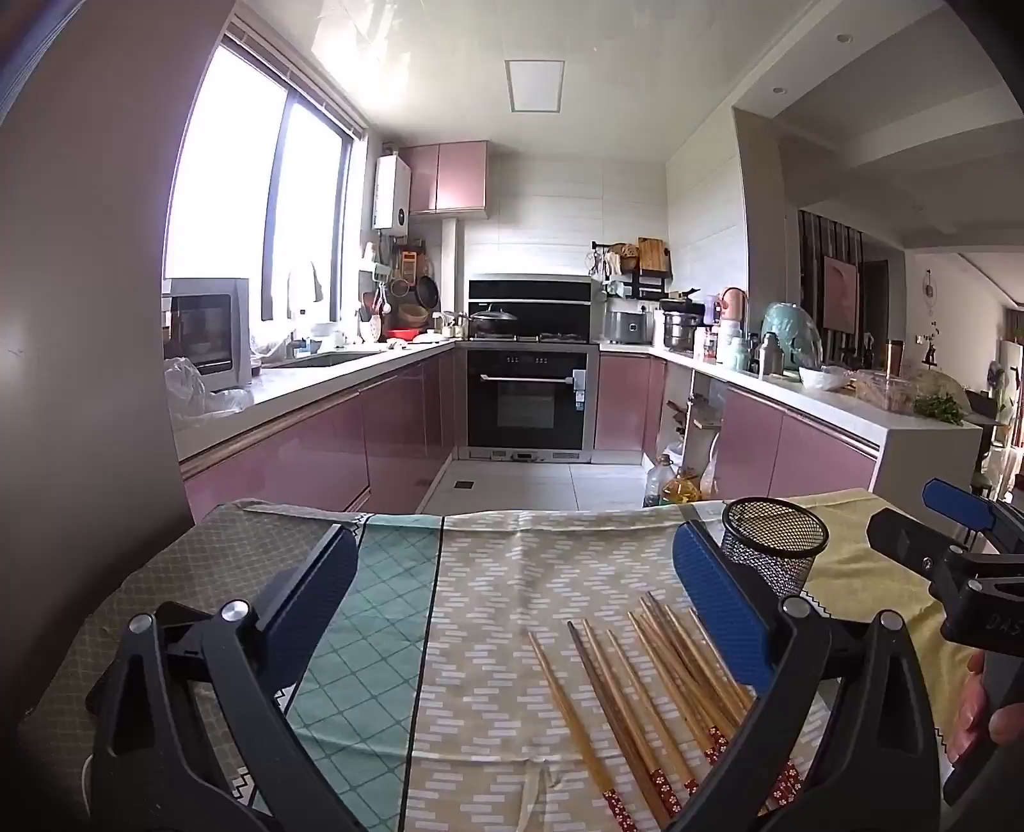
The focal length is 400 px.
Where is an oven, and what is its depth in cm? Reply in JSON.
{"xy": [531, 397], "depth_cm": 248.5}
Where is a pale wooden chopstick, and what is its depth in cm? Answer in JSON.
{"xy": [624, 712], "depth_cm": 18.5}
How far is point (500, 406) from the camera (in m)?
2.507
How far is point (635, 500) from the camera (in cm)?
205.0
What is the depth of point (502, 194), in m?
2.673
